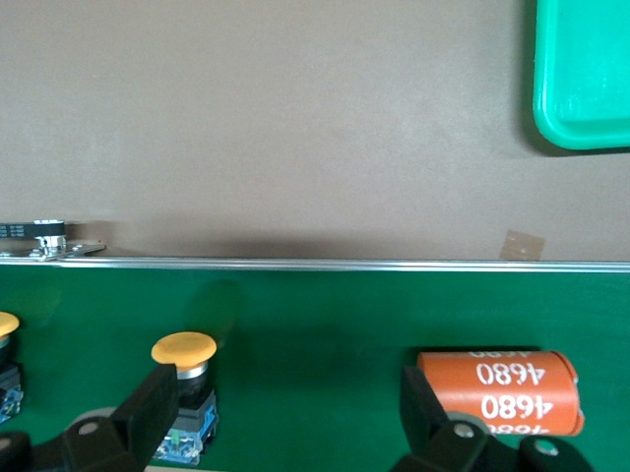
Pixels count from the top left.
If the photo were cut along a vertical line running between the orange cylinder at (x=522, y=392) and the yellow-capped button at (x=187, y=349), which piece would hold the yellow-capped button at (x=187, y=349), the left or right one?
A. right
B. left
B
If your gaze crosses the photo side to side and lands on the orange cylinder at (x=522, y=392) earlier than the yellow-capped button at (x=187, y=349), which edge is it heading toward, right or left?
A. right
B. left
B
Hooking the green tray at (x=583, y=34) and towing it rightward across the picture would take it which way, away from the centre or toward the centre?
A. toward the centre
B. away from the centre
B
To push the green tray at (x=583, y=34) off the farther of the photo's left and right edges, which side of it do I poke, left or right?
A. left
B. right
B
